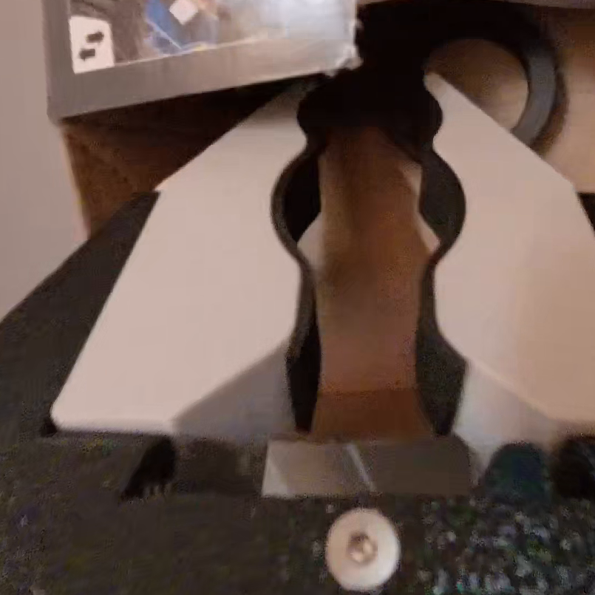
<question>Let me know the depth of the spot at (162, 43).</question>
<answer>4 inches.</answer>
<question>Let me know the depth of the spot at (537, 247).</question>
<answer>3 inches.</answer>
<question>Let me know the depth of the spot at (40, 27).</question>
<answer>7 inches.</answer>
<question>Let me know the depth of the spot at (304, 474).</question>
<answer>7 inches.</answer>
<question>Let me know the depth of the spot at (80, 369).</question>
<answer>3 inches.</answer>
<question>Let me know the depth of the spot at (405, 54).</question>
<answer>6 inches.</answer>
